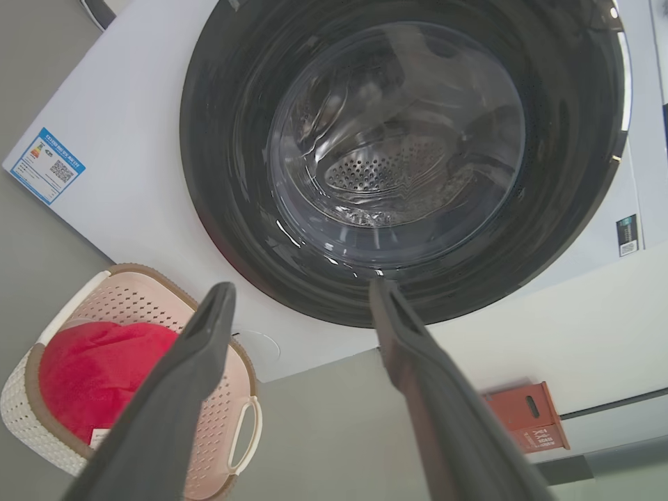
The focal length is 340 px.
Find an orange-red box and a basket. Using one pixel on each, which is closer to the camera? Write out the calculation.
Orange-red box: pixel (524, 417), depth ≈ 144.2 cm
Basket: pixel (20, 410), depth ≈ 31.0 cm
Depths: 31.0 < 144.2
Answer: basket
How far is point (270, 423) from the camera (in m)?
0.739
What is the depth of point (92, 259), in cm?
56.5
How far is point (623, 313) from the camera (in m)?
1.189
